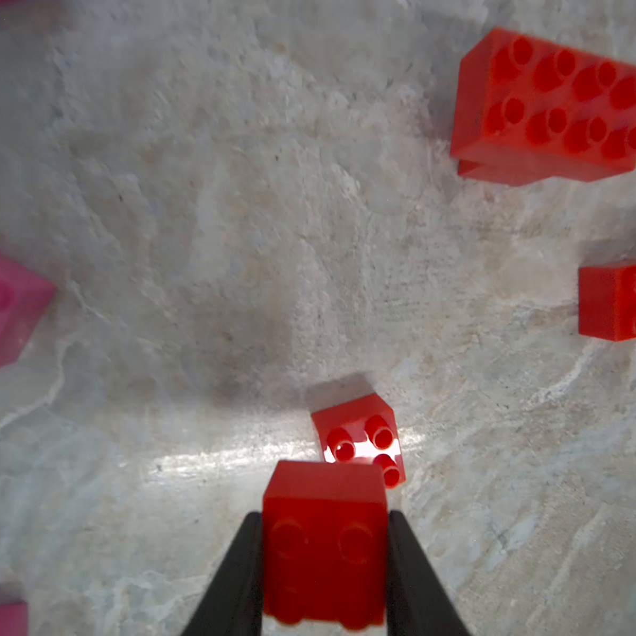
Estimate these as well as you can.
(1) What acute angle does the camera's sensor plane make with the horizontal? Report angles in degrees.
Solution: 13 degrees.
